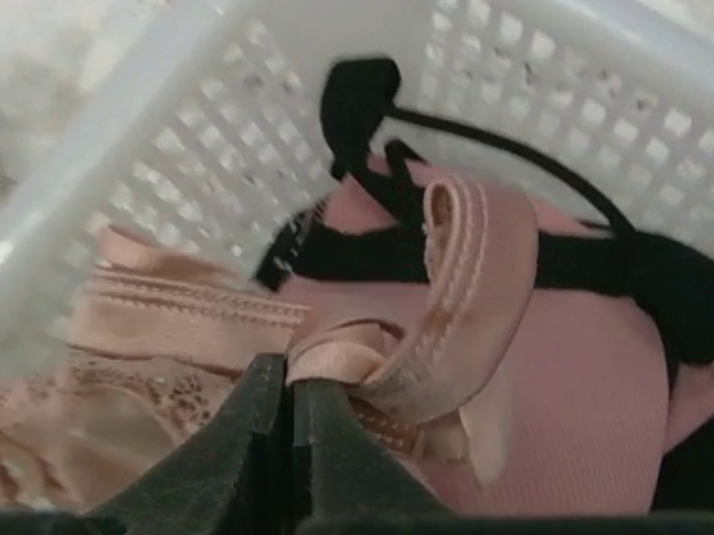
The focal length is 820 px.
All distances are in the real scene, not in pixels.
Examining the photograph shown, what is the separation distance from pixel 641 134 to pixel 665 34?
0.031m

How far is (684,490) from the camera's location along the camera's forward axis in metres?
0.212

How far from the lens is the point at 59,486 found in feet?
0.580

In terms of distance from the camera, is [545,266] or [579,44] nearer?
[579,44]

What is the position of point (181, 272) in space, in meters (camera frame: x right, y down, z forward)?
(-0.036, 0.001, 0.167)

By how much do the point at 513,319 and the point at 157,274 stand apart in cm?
7.2

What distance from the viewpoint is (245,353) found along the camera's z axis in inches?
6.28

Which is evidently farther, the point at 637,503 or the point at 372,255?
the point at 372,255

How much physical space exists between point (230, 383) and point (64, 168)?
9.1 cm

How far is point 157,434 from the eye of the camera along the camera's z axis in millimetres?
171

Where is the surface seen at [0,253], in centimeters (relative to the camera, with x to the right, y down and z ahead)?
(-9.4, -0.4, 21.2)

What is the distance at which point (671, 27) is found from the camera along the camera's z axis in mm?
209

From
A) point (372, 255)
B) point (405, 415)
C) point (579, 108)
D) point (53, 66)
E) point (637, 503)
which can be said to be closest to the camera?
point (405, 415)

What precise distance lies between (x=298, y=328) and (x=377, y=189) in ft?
0.373

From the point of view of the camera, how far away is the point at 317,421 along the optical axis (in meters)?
0.107

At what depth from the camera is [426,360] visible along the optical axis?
0.141 meters

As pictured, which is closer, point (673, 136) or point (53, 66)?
point (673, 136)

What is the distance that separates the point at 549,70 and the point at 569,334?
2.94 inches

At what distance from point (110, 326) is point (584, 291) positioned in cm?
14.0

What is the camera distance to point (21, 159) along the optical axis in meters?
0.334

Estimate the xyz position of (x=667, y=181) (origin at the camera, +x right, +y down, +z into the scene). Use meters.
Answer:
(0.089, -0.024, 0.236)

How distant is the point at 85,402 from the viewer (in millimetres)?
171

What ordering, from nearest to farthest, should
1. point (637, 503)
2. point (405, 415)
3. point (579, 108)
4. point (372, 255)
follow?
point (405, 415) → point (637, 503) → point (579, 108) → point (372, 255)
